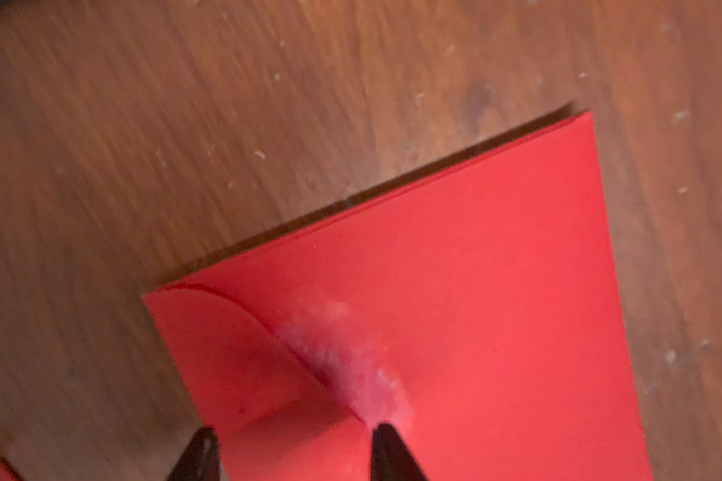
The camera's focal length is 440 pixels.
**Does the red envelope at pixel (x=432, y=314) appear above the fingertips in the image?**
Yes.

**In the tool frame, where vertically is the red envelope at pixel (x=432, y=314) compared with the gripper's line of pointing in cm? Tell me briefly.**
Target offset 1.5 cm up.

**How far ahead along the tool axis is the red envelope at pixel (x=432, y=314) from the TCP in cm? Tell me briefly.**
Around 2.1 cm forward.

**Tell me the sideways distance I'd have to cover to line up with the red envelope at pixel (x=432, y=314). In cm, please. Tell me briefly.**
Best guess: 3.2 cm right.

